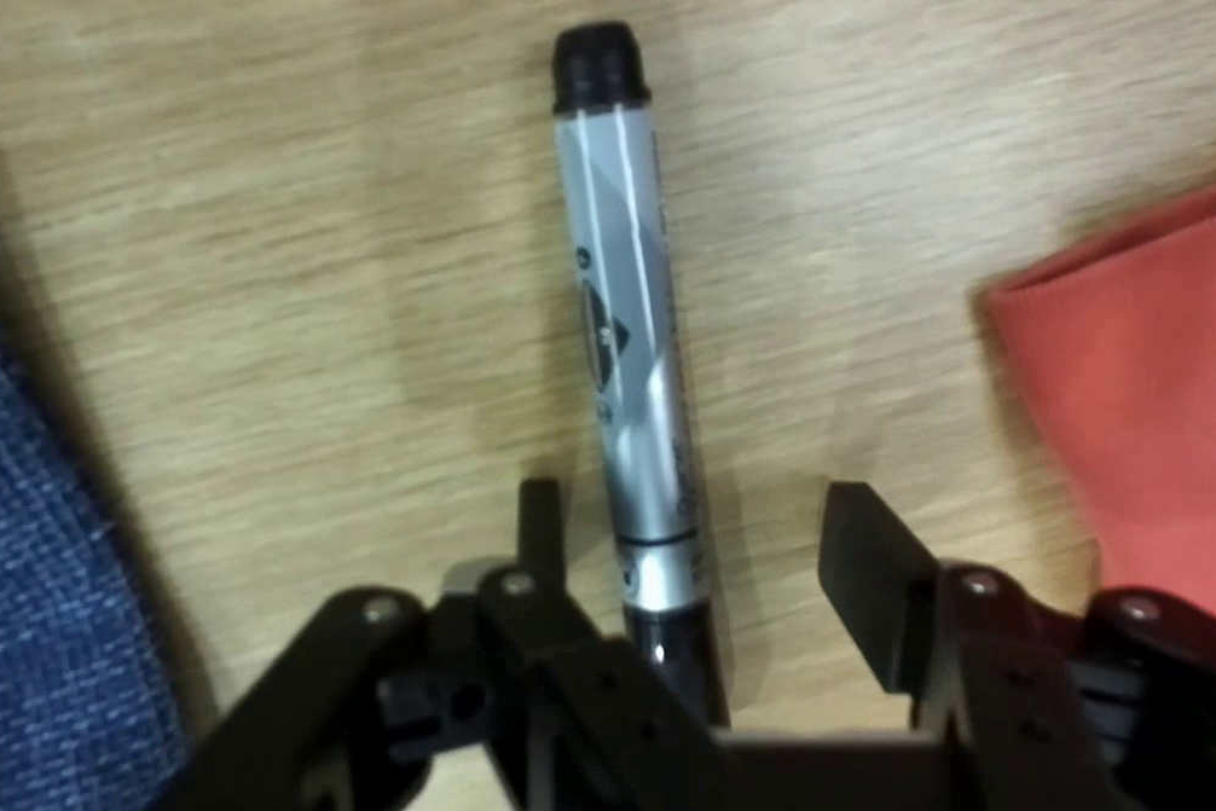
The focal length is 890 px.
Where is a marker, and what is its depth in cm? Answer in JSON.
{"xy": [607, 158], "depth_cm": 13.9}
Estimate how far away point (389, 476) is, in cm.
16.6
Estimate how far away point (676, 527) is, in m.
0.16
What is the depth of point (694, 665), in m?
0.17
